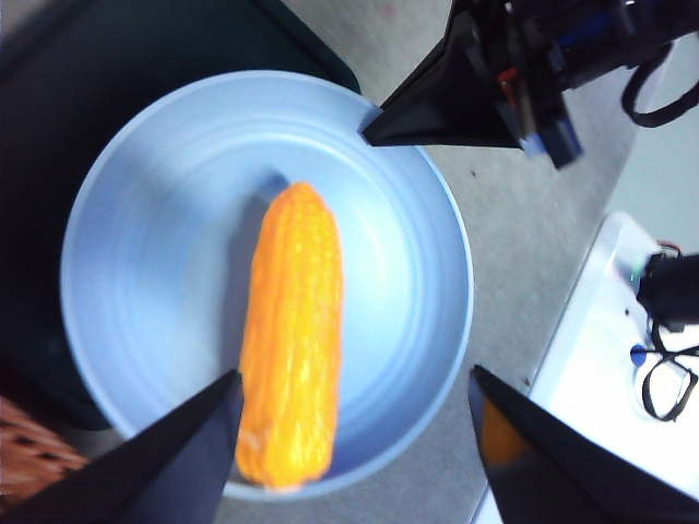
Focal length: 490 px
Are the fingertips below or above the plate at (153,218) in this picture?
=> Below.
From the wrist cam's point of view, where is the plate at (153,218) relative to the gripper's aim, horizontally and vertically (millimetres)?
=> Left 102 millimetres / up 5 millimetres.
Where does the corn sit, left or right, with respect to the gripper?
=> Left.
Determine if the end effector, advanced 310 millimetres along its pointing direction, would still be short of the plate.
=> No.
